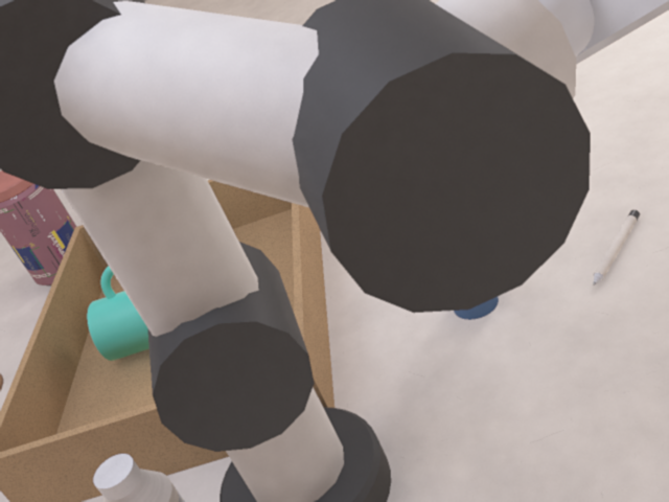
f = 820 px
[request] Estimate how far from the lens the jar at (35,226) is. Round it. Write numbers in words.
[reply] One hundred five centimetres.
[request] Point (528,187) and the jar at (35,226): distance? Round it. Write numbers in words.
[reply] Eighty-eight centimetres.
[request] Estimate how far point (471,244) lies from point (338,433) in the physical scene. Round it. Write numbers in words.
[reply] Thirty-seven centimetres.
[request] How far does point (338,433) lie from the point of view of this shot? Round it. Write numbers in words.
[reply] Sixty-four centimetres.
[request] How far back from the lens is point (528,187)? Round it. Write numbers in words.
[reply] Twenty-nine centimetres.
[request] camera to point (400,2) longer than camera to point (454,166)?
[reply] Yes.
[request] Depth estimate for point (7,258), please. Round it. Write numbers in words.
[reply] One hundred twenty-two centimetres.
